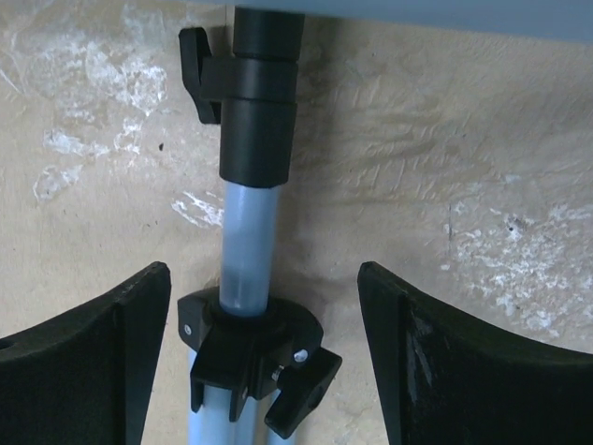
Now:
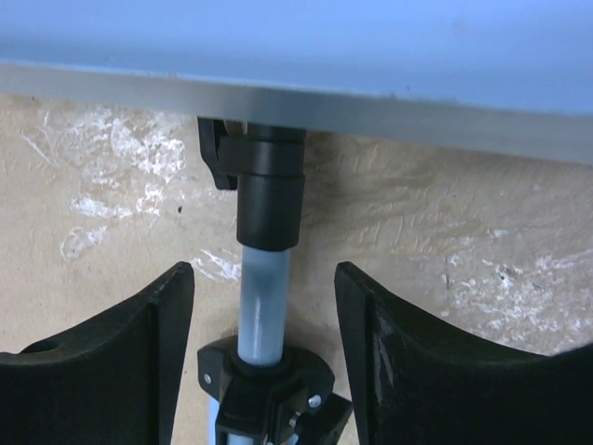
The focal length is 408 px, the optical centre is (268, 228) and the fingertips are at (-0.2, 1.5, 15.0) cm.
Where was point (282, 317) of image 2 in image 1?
[267, 266]
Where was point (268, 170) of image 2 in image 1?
[256, 92]
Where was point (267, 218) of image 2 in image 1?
[254, 151]
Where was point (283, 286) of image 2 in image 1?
[270, 232]
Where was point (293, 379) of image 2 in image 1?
[277, 331]
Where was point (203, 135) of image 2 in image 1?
[185, 57]
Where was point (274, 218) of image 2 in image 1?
[261, 151]
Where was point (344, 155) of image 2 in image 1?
[343, 86]
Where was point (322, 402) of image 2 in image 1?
[308, 357]
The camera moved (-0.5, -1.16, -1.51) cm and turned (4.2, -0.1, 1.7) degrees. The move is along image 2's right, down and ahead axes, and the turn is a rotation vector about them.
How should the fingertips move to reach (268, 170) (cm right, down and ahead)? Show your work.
Same point in image 1: (256, 92)
Lens distortion: small
Without the rotation = (256, 92) rotated by (-4.2, 0.1, -1.7) degrees = (253, 125)
Parallax in y = 125 - 170 = -45 px
Pixels from centre = 125 - 228 = -103 px
Depth = (focal length * move down - pixels from centre * move ahead) / parallax = (408 * (-1.16) - (-103) * (-1.51)) / (-45) = (-473.28 - 155.53) / (-45) = -628.81 / (-45) = 14.0 cm
Right of the camera = (x - centre x) * depth / focal length = (268 - 268) * 14.0 / 408 = 0.0 cm
Down from the camera = (y - centre y) * depth / focal length = (170 - 228) * 14.0 / 408 = -2.0 cm
Offset = (right, down, depth) - fingertips = (0.0, -2.0, 14.0) - (-0.2, 1.5, 15.0) = (0.2, -3.5, -1.0) cm
Between the fingers? no
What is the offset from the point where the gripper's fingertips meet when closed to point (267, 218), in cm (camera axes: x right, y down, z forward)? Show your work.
Same point in image 1: (254, 151)
Lens distortion: small
Without the rotation = (254, 151) rotated by (-4.2, 0.1, -1.7) degrees = (253, 182)
Parallax in y = 182 - 218 = -36 px
Pixels from centre = 182 - 228 = -46 px
Depth = (focal length * move down - pixels from centre * move ahead) / parallax = (408 * (-1.16) - (-46) * (-1.51)) / (-36) = (-473.28 - 69.46) / (-36) = -542.74 / (-36) = 15.1 cm
Right of the camera = (x - centre x) * depth / focal length = (267 - 268) * 15.1 / 408 = 0.0 cm
Down from the camera = (y - centre y) * depth / focal length = (218 - 228) * 15.1 / 408 = -0.4 cm
Offset = (right, down, depth) - fingertips = (0.0, -0.4, 15.1) - (-0.2, 1.5, 15.0) = (0.2, -1.9, 0.1) cm
Between the fingers? no
